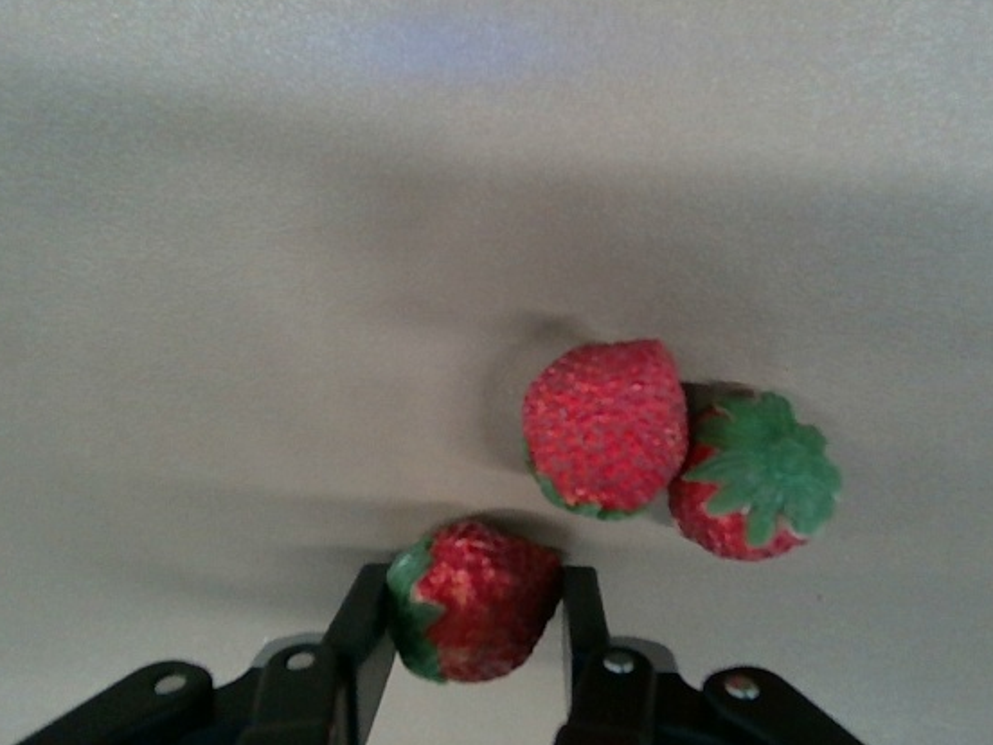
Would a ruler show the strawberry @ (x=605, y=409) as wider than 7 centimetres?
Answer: No.
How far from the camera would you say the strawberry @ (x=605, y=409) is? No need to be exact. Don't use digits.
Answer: Twelve centimetres.
